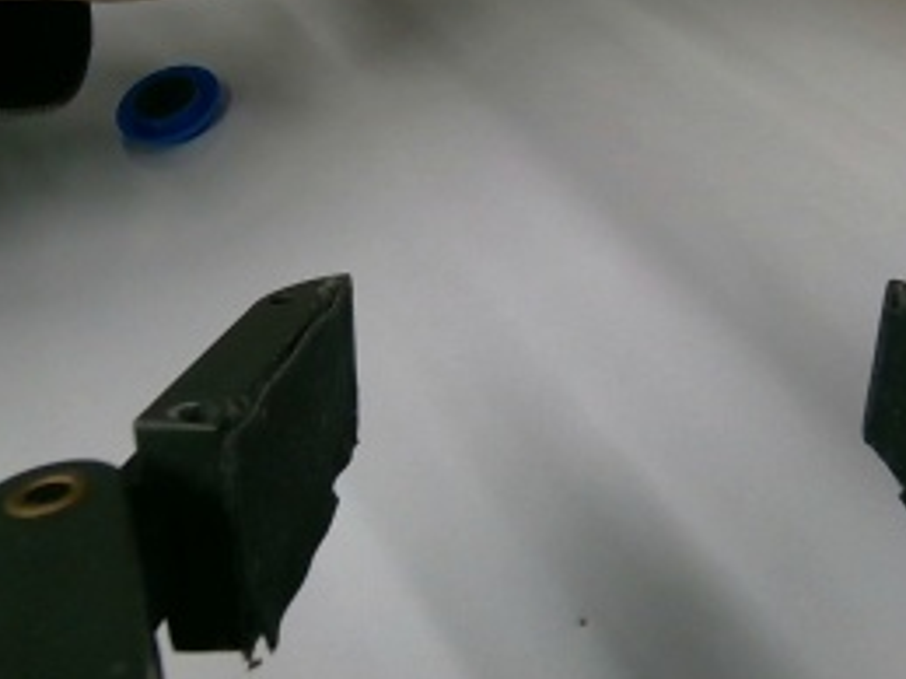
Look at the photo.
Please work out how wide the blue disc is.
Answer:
2.9 centimetres.
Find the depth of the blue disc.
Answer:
21.8 centimetres.
